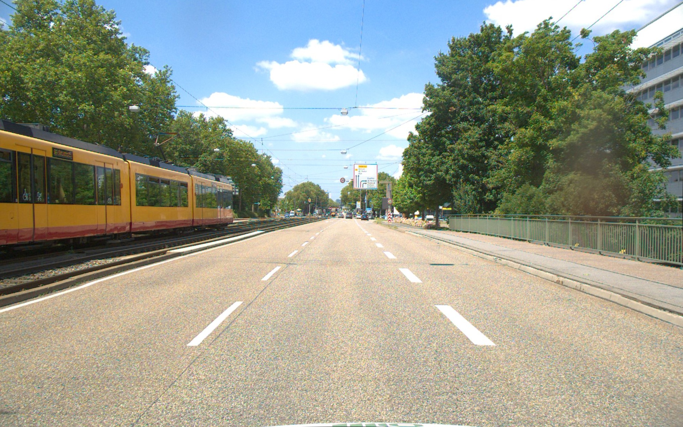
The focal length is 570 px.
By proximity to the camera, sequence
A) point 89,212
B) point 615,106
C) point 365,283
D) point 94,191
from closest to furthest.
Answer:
point 365,283
point 89,212
point 94,191
point 615,106

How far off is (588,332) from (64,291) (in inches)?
345

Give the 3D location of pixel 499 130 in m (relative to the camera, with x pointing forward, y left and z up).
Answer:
(43.99, -11.68, 5.82)

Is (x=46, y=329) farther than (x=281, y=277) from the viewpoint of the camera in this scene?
No

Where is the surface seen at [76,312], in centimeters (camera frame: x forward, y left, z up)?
(841, 396, -143)

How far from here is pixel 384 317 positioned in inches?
328

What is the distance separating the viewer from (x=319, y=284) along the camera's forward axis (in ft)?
39.2

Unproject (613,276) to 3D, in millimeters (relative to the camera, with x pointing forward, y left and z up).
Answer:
(12376, -5730, -1369)

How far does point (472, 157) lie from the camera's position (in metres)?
43.9

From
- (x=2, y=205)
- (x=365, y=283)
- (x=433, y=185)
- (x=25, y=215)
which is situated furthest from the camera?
(x=433, y=185)

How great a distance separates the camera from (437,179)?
47.9 metres

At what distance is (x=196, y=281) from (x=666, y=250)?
11850 mm

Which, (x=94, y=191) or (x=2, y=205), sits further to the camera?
(x=94, y=191)

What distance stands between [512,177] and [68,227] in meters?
30.9

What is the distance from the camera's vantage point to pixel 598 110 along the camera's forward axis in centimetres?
3187

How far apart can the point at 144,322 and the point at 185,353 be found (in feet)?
6.52

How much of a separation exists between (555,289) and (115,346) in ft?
27.8

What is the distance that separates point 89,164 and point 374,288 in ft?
42.3

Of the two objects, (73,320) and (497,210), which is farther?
(497,210)

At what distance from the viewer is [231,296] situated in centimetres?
1019

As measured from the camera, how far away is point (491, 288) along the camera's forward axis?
11.6 m

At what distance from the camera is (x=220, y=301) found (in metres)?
9.64

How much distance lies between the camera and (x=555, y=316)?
8.59m
